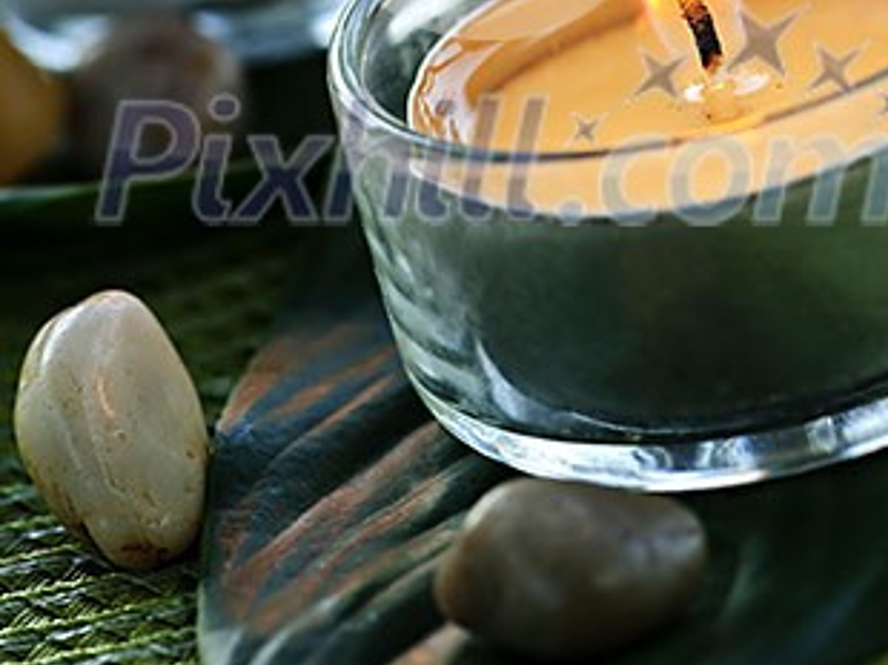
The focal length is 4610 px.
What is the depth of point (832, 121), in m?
0.284
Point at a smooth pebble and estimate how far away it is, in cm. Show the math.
Position in the image: (571, 568)
Endpoints: (436, 580), (706, 554)
Size in pixels = sqrt((706 - 436)^2 + (580 - 554)^2) = 271 px
Actual size ≈ 1.6 cm
Distance from the camera = focal length * actual size / size in pixels = 4610 * 1.6 / 271 = 27.2 cm
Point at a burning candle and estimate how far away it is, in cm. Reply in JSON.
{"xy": [714, 53], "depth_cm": 30.0}
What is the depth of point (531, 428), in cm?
29.5
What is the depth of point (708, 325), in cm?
28.5
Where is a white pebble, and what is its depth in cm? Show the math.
Position in the image: (113, 431)
Endpoints: (81, 302), (153, 566)
Size in pixels = sqrt((153 - 81)^2 + (566 - 302)^2) = 274 px
Actual size ≈ 1.8 cm
Distance from the camera = focal length * actual size / size in pixels = 4610 * 1.8 / 274 = 30.3 cm
